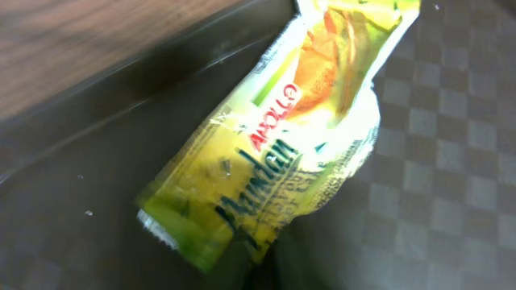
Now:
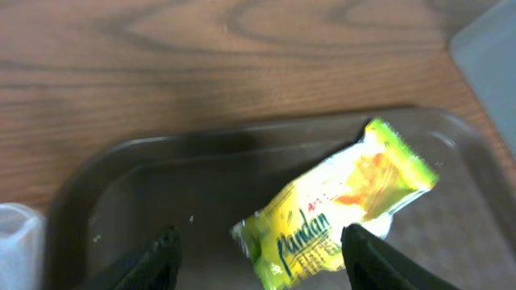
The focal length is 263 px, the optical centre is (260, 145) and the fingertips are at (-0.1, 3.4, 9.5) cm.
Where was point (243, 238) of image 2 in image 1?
[158, 226]
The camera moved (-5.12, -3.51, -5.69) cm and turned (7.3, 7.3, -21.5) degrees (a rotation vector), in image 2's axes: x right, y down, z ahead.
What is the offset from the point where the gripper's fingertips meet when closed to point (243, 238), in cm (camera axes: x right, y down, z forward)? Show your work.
In image 1: (158, 226)
Lens distortion: small
Without the rotation = (158, 226) rotated by (-7.3, -7.3, 21.5) degrees = (80, 215)
Disparity in x = 80 − 243 = -163 px
Pixels from centre = 80 − 260 = -180 px
Depth = (focal length × move right − pixels from centre × move ahead) ÷ disparity = (263 × (-5.12) − (-180) × (-5.69)) ÷ (-163) = (-1346.56 − 1024.2) ÷ (-163) = -2370.76 ÷ (-163) = 14.5 cm
Right of the camera = (x − centre x) × depth ÷ focal length = (243 − 260) × 14.5 ÷ 263 = -0.9 cm
Down from the camera = (y − centre y) × depth ÷ focal length = (238 − 145) × 14.5 ÷ 263 = 5.1 cm
From the fingertips = (right, down, depth) − fingertips = (-0.9, 5.1, 14.5) − (-0.1, 3.4, 9.5) = (-0.8, 1.7, 5.0) cm
Would closing now pinch that exact spot? no
